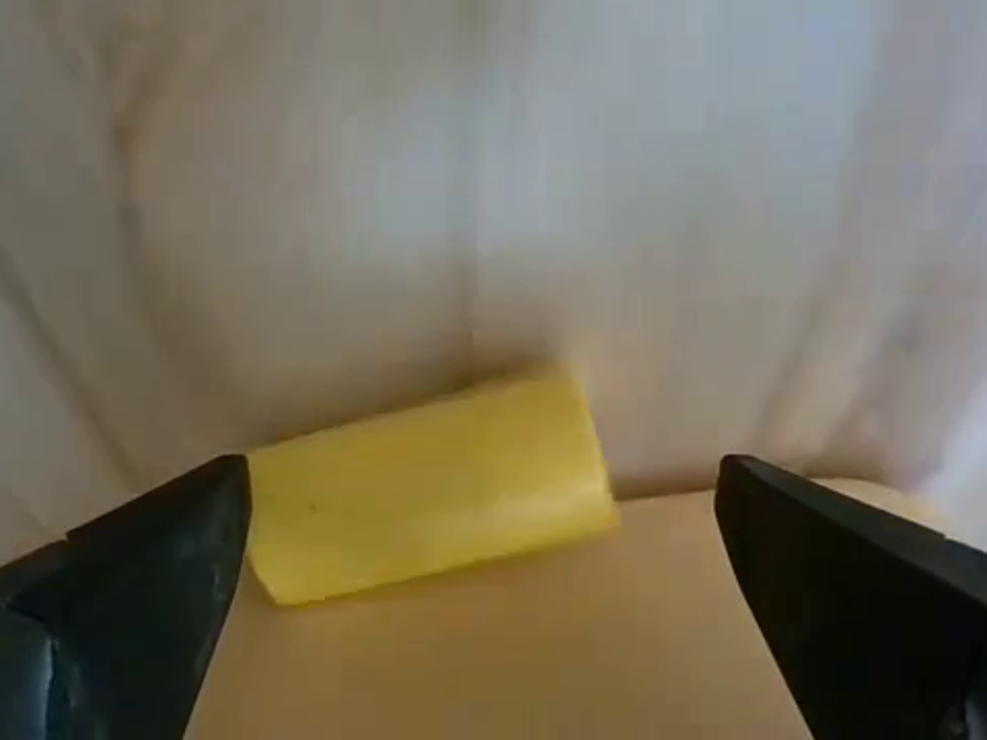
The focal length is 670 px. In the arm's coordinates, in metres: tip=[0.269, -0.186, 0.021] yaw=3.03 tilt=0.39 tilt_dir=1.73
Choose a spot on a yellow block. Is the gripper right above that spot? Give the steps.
Yellow block: pixel (428, 488)
Going straight down, the gripper lands at: (471, 446)
Offset right in the image ≈ -0.007 m
Offset up in the image ≈ -0.006 m
Image right, in the arm's axes = (cos(yaw), sin(yaw)) = (cos(3.03), sin(3.03)) = (-0.994, 0.111)
Image up, in the arm's axes = (-sin(yaw), cos(yaw)) = (-0.111, -0.994)
Move = offset right × image right + offset up × image up = -0.007 × (-0.994, 0.111) + (-0.006) × (-0.111, -0.994) = (0.008, 0.005) m
Goal = tip + move = (0.269, -0.186) + (0.008, 0.005) = (0.277, -0.181) m
Length of the move = √(0.008² + 0.005²) = 0.009 m
Lined up (within 0.02 m)? 0.009 < 0.02, so yes
